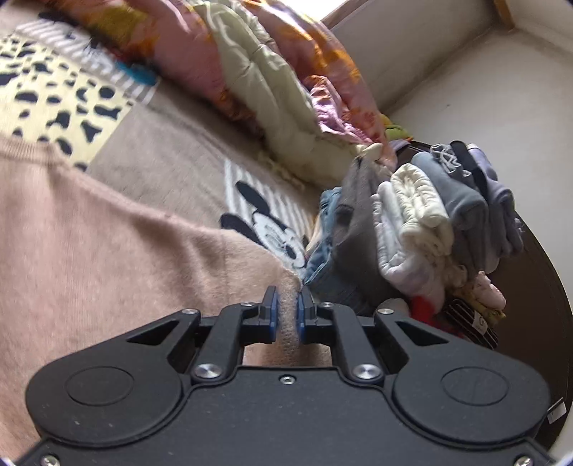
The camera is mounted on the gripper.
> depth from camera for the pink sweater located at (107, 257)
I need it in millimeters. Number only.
159
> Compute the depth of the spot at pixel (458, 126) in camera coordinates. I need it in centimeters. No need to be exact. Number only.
123
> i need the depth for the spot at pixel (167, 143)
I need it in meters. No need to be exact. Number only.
0.32
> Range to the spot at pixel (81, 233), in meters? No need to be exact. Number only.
0.15
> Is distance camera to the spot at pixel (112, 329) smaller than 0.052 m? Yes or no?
No.
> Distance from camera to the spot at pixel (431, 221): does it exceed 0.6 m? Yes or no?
No.
